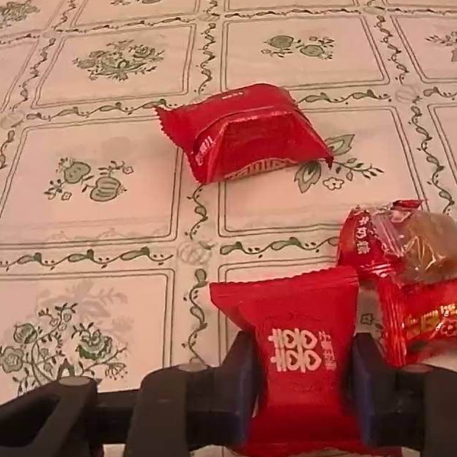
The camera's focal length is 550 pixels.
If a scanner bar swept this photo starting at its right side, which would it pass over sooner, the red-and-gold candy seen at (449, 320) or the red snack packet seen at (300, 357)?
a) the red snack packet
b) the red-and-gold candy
b
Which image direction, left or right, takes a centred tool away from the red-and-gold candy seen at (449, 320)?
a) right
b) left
b
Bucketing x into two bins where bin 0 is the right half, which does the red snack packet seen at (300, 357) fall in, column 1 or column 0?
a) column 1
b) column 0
b
